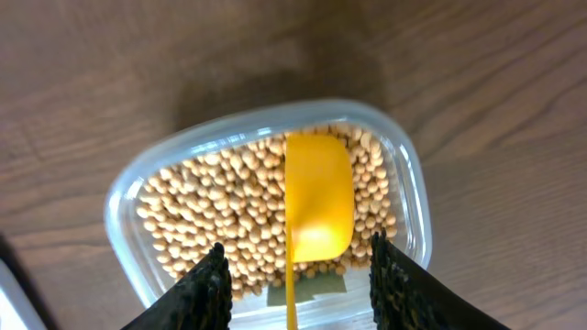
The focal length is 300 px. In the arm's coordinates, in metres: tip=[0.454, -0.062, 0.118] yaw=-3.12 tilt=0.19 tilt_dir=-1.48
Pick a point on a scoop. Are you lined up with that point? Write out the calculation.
Scoop: at (318, 170)
Spot straight below the gripper: (291, 226)
Offset right in the image: about 0.011 m
Offset up in the image: about 0.022 m
Image right, in the arm's axes = (cos(yaw), sin(yaw)) = (cos(-3.12), sin(-3.12)) = (-1.000, -0.022)
Image up, in the arm's axes = (-sin(yaw), cos(yaw)) = (0.022, -1.000)
Move = offset right * image right + offset up * image up = 0.011 * (-1.000, -0.022) + 0.022 * (0.022, -1.000) = (-0.011, -0.022) m
Goal = tip + move = (0.454, -0.062) + (-0.011, -0.022) = (0.443, -0.084) m
Length of the move = sqrt((-0.011)^2 + (-0.022)^2) = 0.025 m
Lined up (within 0.02 m)? 0.025 >= 0.02, so no
